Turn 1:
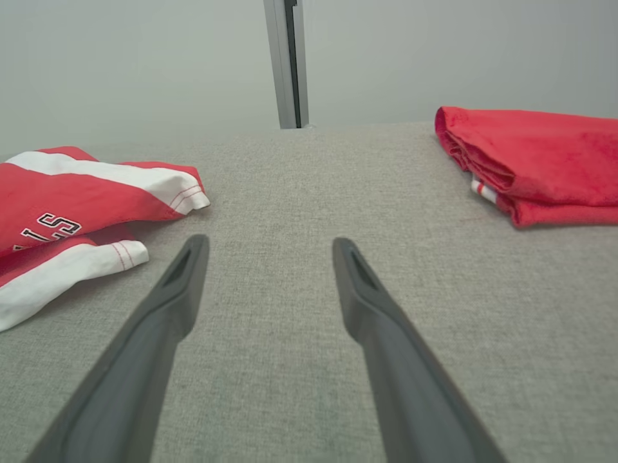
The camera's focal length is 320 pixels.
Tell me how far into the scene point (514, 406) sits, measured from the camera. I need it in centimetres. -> Approximately 13.9cm.
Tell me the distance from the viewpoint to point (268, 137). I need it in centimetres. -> Approximately 37.1cm.
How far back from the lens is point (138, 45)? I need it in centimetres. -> Approximately 59.0cm.
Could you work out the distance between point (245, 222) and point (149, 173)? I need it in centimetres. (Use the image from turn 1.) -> Approximately 7.8cm.
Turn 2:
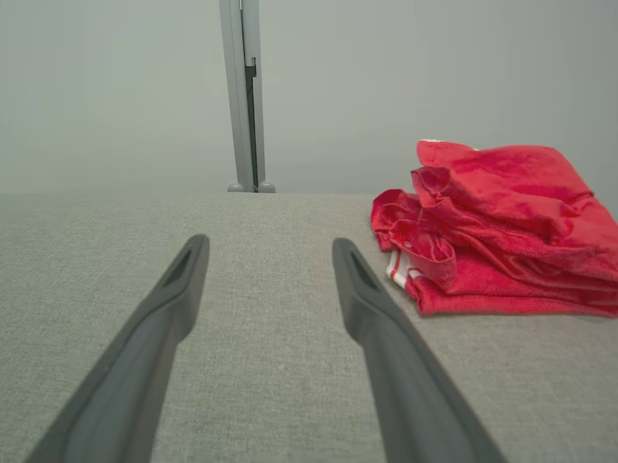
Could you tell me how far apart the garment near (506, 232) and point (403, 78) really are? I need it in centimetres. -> Approximately 45.3cm.
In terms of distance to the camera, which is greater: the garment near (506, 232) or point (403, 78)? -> Point (403, 78).
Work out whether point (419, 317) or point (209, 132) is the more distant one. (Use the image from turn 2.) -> Point (209, 132).
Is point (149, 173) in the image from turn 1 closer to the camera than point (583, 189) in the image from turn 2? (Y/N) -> Y.
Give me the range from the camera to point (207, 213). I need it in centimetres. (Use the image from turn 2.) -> Approximately 35.6cm.
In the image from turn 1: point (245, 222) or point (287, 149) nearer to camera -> Point (245, 222).
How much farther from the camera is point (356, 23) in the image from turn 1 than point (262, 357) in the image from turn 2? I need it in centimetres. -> 35.9cm.
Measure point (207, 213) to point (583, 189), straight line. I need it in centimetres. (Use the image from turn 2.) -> Approximately 35.7cm.
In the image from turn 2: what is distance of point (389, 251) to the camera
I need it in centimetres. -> Approximately 30.2cm.
